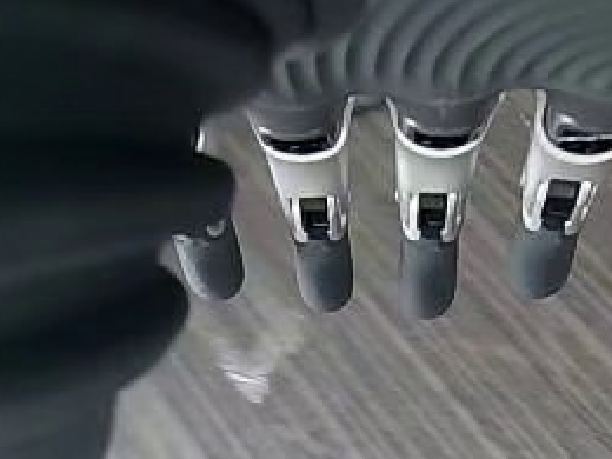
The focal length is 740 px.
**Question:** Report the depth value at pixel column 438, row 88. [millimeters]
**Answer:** 105

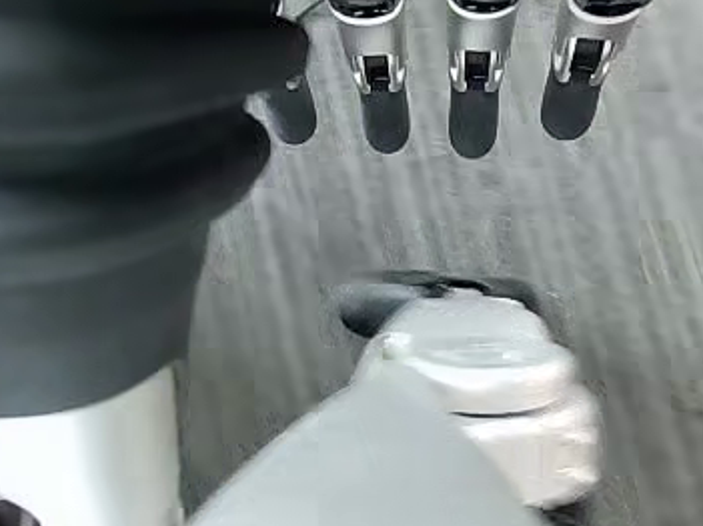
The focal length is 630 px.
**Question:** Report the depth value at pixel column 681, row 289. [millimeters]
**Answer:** 599

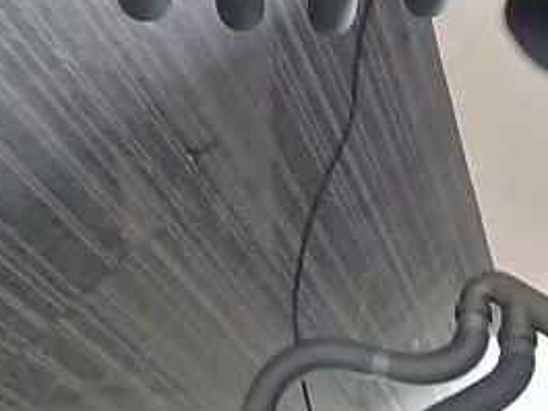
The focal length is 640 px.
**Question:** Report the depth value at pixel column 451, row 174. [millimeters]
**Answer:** 1178

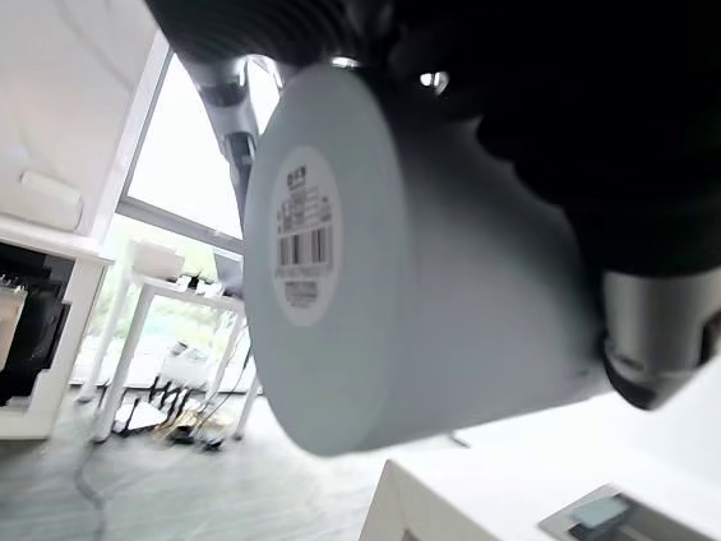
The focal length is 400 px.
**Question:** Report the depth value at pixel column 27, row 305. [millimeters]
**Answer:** 1320

